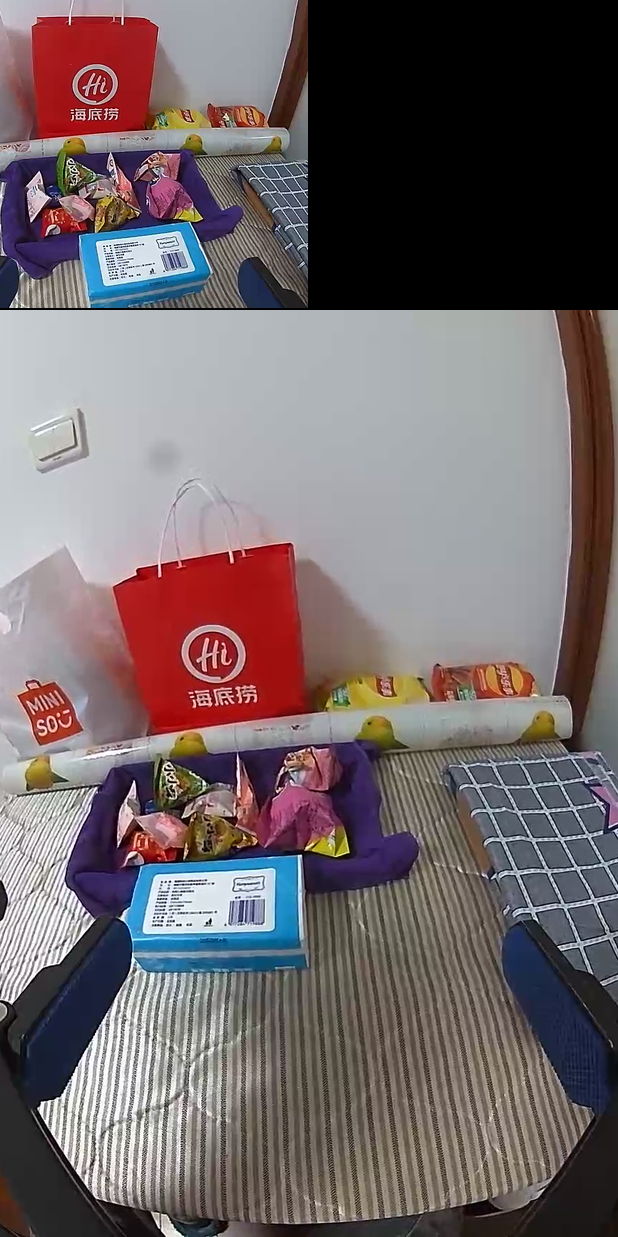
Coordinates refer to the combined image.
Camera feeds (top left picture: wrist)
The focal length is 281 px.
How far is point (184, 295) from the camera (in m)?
0.354
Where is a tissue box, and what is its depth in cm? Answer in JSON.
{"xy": [144, 266], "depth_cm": 32.5}
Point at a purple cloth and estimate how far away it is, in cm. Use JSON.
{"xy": [23, 238], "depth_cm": 36.4}
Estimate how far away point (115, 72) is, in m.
0.490
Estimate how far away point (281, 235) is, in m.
0.441
